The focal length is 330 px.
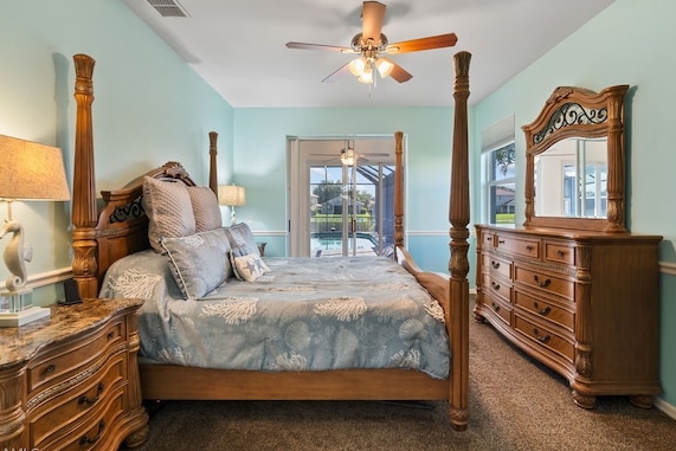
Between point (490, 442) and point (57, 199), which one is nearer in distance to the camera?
point (57, 199)

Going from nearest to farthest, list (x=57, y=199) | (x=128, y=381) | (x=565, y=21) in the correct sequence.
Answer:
(x=57, y=199) → (x=128, y=381) → (x=565, y=21)

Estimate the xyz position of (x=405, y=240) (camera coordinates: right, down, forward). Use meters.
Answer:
(0.99, 0.22, 4.82)

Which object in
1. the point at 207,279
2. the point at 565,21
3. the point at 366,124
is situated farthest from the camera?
the point at 366,124

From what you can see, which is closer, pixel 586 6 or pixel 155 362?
pixel 155 362

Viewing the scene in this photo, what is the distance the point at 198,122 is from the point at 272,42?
1280 mm

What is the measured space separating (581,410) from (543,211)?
5.57ft

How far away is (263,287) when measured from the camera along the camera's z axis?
2267 millimetres

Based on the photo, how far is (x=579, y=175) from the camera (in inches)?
104

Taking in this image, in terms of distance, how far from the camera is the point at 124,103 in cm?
226

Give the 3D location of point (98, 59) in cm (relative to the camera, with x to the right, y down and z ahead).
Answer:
(-150, -104, 202)

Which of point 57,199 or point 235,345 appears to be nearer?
point 57,199

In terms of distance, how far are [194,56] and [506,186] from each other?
3657 millimetres

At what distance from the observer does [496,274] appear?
315 cm

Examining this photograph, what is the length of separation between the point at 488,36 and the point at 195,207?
2794 millimetres

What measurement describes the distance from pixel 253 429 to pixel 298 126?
12.5 ft

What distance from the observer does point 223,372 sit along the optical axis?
186 cm

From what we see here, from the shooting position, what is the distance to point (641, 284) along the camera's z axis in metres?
2.02

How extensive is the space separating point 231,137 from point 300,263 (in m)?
2.40

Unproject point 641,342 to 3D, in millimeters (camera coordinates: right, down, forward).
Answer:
(1852, 714, 2035)

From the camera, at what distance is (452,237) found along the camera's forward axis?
182 cm

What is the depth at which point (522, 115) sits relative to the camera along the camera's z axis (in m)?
3.51

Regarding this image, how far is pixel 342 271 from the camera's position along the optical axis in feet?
9.27
